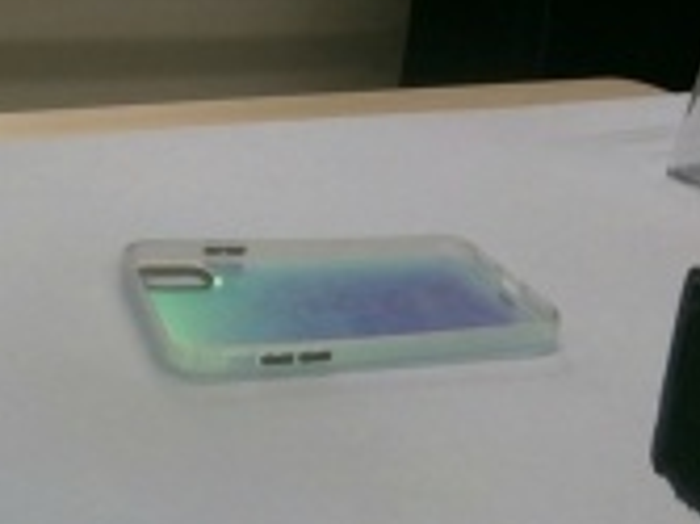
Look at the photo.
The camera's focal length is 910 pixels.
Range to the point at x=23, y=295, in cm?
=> 30.4 centimeters
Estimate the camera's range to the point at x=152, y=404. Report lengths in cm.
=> 26.7 centimeters
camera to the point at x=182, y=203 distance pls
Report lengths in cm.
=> 39.5 centimeters
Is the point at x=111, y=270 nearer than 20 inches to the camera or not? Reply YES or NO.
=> YES
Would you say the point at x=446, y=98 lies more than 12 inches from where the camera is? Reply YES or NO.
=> YES
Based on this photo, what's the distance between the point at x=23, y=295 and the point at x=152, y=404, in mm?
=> 73 millimeters
